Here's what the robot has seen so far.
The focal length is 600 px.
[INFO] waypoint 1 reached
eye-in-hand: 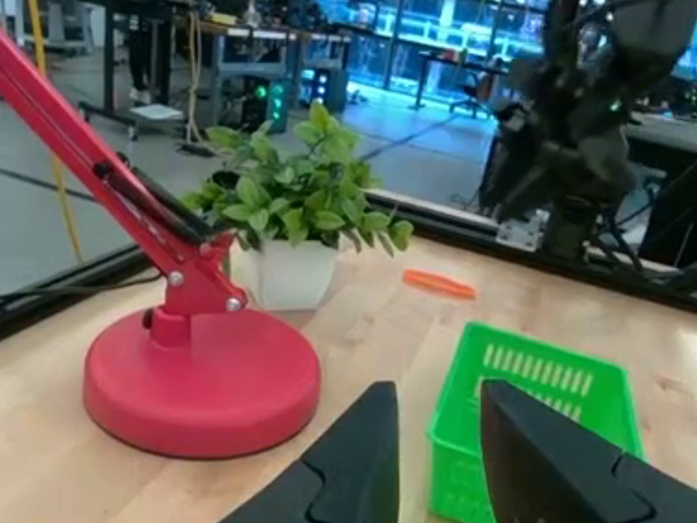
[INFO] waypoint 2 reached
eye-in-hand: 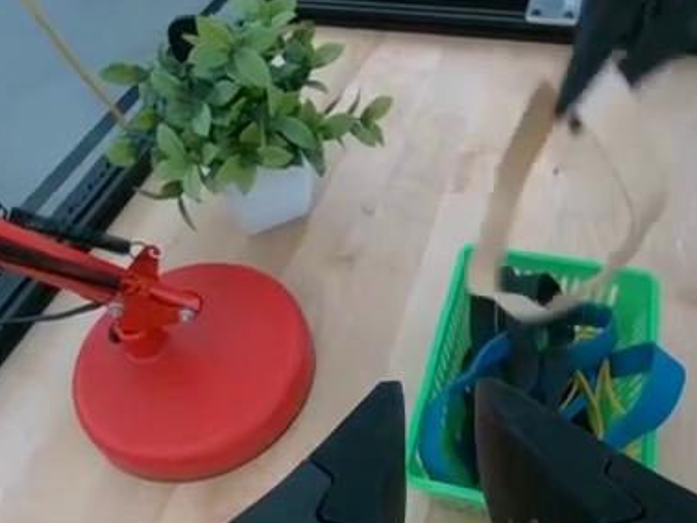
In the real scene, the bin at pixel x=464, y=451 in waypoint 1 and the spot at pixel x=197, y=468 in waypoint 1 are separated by 14.4 centimeters, point to point.
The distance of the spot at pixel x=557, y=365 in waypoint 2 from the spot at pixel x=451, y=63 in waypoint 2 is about 36.8 centimeters.
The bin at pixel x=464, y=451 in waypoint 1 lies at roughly 28.6 centimeters from the camera.
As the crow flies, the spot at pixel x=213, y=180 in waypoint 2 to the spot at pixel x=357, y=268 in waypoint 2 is 12.0 centimeters.
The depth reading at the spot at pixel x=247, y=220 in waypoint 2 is 44.7 centimeters.
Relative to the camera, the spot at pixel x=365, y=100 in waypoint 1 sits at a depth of 469.3 centimeters.
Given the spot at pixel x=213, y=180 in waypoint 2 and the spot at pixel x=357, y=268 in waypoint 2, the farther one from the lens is the spot at pixel x=357, y=268 in waypoint 2.
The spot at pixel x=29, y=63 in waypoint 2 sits 248.6 centimeters from the camera.
